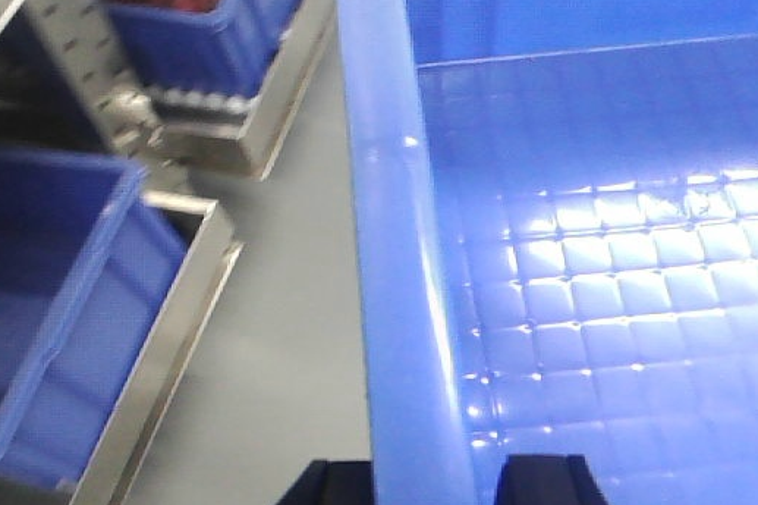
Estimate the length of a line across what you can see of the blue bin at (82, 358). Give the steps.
True size ≈ 39.2 cm
Opposite edges: (82, 156), (82, 470)
Size in the image = 470 - 156 = 314 px
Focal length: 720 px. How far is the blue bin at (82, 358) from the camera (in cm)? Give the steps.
Depth = focal length × true size / size in the image = 720 × 39.2 / 314 = 89.9 cm
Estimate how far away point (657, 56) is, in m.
0.359
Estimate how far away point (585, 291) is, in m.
0.300
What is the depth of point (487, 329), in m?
0.291
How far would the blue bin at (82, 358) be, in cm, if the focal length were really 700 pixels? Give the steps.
Depth = focal length × true size / size in the image = 700 × 39.2 / 314 = 87.4 cm
